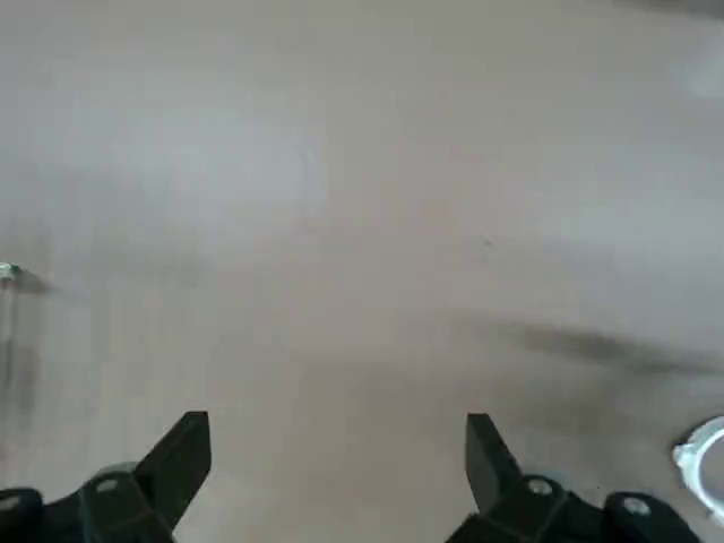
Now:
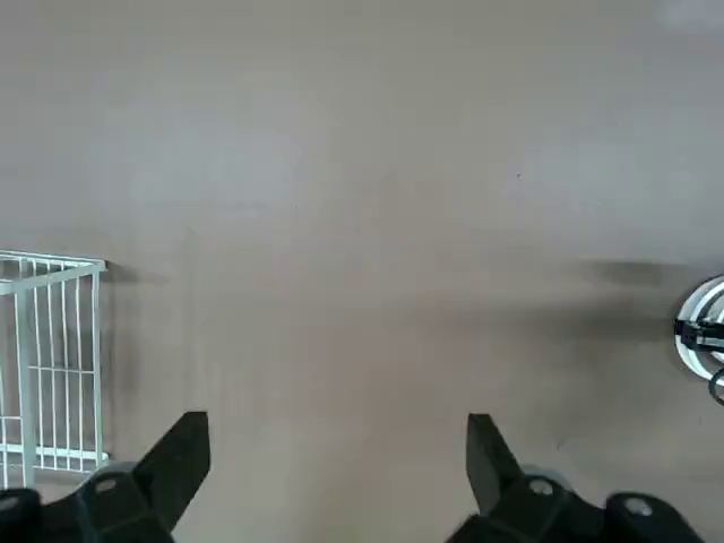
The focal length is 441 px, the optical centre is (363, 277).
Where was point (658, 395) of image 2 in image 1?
hidden
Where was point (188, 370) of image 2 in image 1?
[90, 397]
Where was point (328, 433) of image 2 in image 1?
[235, 491]
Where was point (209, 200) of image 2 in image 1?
[134, 215]
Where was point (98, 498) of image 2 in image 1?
on the gripper
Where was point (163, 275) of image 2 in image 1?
[74, 289]
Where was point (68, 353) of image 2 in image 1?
out of view
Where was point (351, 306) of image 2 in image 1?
[276, 356]
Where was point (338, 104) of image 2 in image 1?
[289, 128]
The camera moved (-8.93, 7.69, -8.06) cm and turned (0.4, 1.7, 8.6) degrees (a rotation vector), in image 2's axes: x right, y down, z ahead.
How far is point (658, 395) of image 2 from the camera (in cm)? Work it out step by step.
In image 1: hidden, so can't triangulate
Depth by eye ≈ 62.7 cm
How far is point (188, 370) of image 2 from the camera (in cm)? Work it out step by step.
In image 1: (90, 397)
Lens distortion: small
Corrected for the turn = (90, 397) rotated by (-0.4, -1.7, -8.6) degrees = (93, 444)
Parallax in x = 93 - 188 = -95 px
Pixels from centre = 93 - 363 = -270 px
Depth = (focal length · move right - pixels from centre · move ahead) / parallax = (441 · (-8.93) - (-270) · (-8.06)) / (-95) = (-3938.13 - 2176.2) / (-95) = -6114.33 / (-95) = 64.4 cm
